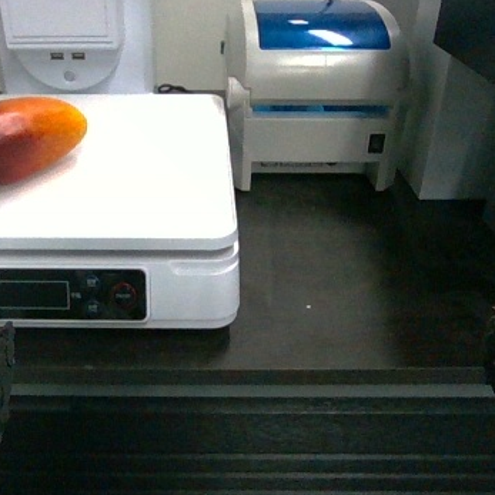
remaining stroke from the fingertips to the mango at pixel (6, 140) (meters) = 0.29
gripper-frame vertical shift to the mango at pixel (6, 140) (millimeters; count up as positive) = -85
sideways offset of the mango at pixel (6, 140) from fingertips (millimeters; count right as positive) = -141
